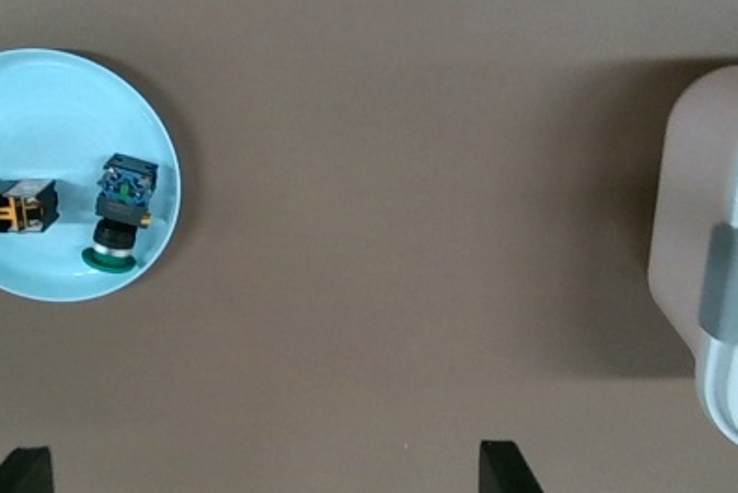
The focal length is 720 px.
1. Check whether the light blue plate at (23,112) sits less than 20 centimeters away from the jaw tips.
no
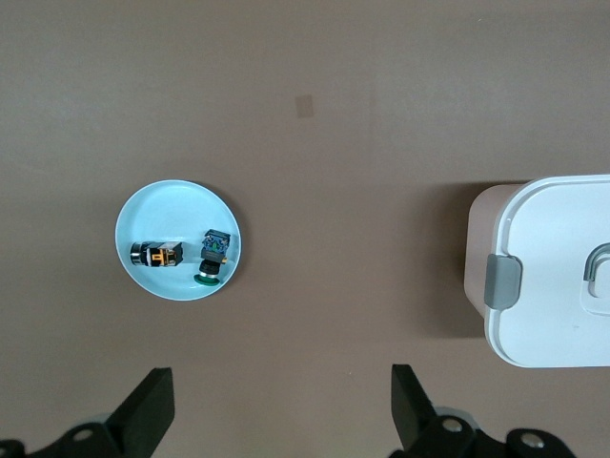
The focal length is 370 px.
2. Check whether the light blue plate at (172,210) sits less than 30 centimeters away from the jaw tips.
no
